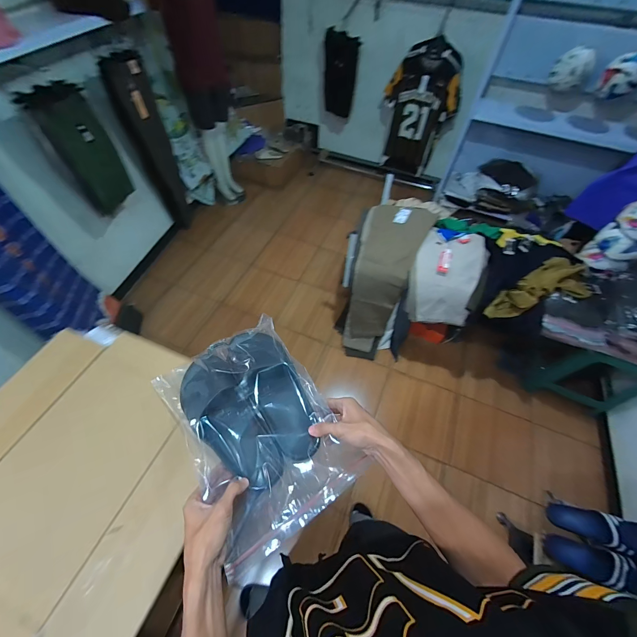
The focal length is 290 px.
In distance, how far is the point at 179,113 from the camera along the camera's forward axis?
7.076ft

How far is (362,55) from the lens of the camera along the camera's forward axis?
215.7 centimetres

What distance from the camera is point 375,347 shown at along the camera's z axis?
174.2cm

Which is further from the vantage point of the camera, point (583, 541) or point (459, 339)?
point (459, 339)

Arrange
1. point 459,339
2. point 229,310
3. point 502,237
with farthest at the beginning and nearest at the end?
point 229,310
point 459,339
point 502,237

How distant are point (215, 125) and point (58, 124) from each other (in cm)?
115.6

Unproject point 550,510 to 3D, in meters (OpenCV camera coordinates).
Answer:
(0.824, 0.679, 1.008)

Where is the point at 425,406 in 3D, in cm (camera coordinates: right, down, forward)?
(58.8, 48.2, 155.6)

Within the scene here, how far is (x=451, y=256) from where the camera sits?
138.5 cm

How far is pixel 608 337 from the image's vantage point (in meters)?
1.21

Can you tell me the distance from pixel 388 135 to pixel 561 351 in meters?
2.07

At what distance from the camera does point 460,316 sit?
136.4 centimetres

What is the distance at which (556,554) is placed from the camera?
98.1cm

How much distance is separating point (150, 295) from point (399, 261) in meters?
1.64

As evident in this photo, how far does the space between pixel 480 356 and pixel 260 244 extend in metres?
1.71

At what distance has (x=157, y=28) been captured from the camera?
1828 millimetres

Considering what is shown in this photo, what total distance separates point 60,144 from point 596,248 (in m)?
2.51

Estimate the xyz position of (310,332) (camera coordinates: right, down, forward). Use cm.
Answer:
(-4.7, 8.9, 182.3)

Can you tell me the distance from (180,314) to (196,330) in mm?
185

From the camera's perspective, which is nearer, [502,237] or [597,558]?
[597,558]

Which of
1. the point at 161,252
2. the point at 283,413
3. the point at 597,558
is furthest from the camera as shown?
the point at 161,252

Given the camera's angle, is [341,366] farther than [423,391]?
Yes

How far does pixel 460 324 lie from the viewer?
136.9 cm
